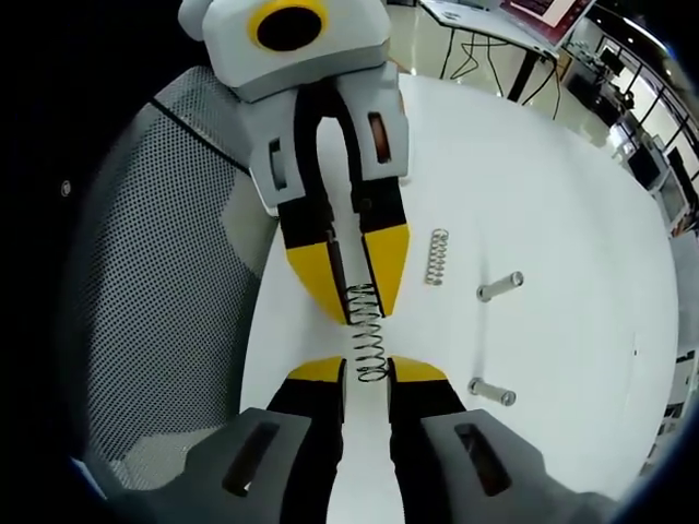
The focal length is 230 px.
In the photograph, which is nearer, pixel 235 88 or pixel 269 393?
pixel 235 88

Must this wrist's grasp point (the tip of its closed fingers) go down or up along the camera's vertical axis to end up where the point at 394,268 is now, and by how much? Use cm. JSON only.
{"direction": "up", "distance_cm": 5.7}

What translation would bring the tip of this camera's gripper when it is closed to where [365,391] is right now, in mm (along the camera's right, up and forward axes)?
(2, -49, 45)

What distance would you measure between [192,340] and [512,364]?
29.8 centimetres

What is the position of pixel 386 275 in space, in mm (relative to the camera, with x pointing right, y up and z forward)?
(13, -8, 108)

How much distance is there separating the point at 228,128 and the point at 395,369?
0.760 feet

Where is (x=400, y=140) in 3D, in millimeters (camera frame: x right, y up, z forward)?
(19, 55, 97)

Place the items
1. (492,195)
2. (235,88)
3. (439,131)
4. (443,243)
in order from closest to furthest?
(235,88)
(443,243)
(492,195)
(439,131)

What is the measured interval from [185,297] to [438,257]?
0.757 ft

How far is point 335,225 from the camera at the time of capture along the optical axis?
0.739ft

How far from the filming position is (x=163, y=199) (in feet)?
0.40

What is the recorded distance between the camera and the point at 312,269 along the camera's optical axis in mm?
110

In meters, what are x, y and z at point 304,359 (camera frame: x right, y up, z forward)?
(-0.047, -0.087, 0.182)

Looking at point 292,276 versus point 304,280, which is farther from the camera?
point 292,276

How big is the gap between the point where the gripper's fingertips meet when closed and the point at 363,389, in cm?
6.6

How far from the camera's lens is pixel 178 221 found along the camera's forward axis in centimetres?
14.0

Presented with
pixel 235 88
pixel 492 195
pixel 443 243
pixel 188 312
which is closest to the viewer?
pixel 235 88

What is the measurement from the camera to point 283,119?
92 mm

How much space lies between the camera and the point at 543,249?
209 millimetres

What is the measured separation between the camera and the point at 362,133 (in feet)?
0.31

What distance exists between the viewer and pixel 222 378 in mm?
189

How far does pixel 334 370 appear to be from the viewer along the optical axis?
9.3 cm

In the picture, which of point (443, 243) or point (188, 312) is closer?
point (188, 312)

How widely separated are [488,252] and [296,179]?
0.646 feet

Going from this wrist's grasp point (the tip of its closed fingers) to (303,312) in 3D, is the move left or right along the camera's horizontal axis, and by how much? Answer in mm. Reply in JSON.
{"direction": "left", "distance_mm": 53}

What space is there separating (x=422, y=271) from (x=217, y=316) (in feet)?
0.65
